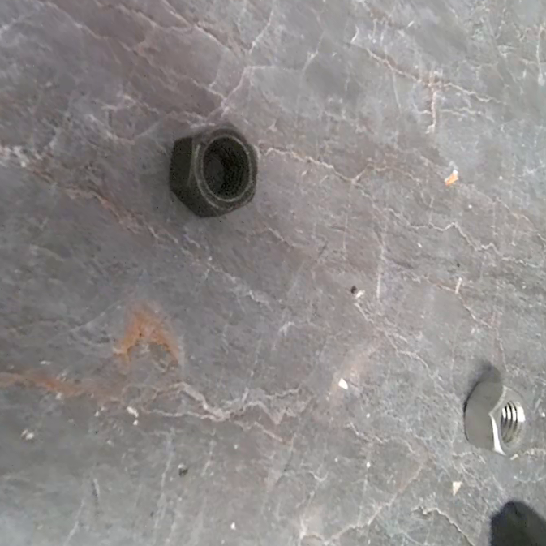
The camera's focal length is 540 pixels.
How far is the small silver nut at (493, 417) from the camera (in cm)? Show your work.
True span ≈ 2.3 cm
Edges: (483, 447), (504, 386)
Span in pixels = √((504 - 483)² + (447 - 386)²) = 65 px
Distance from the camera = focal length · true span / span in pixels = 540 · 2.3 / 65 = 19.1 cm
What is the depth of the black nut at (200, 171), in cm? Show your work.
True span ≈ 2.3 cm
Edges: (170, 171), (256, 171)
Span in pixels = 256 - 170 = 86 px
Distance from the camera = focal length · true span / span in pixels = 540 · 2.3 / 86 = 14.4 cm
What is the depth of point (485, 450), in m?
0.22
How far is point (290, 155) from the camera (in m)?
0.17
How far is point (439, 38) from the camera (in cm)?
21.0
